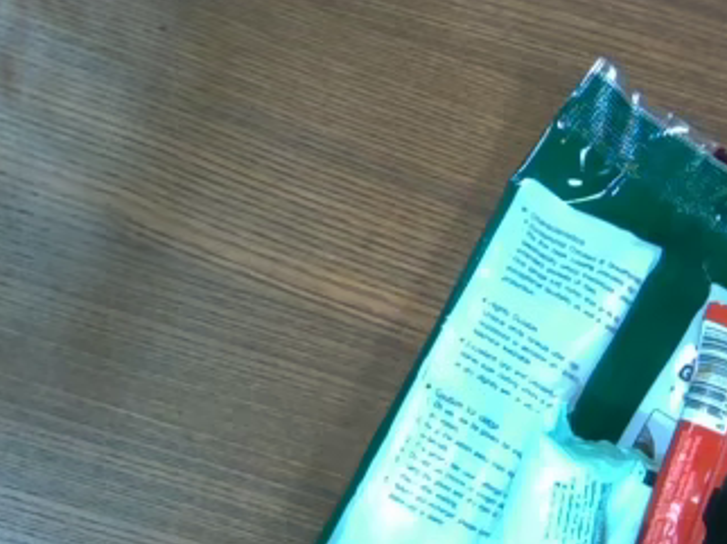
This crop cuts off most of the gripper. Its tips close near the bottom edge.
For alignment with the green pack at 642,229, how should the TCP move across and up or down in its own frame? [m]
Right: 0.109 m, down: 0.028 m.
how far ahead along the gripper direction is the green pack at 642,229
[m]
0.159 m.
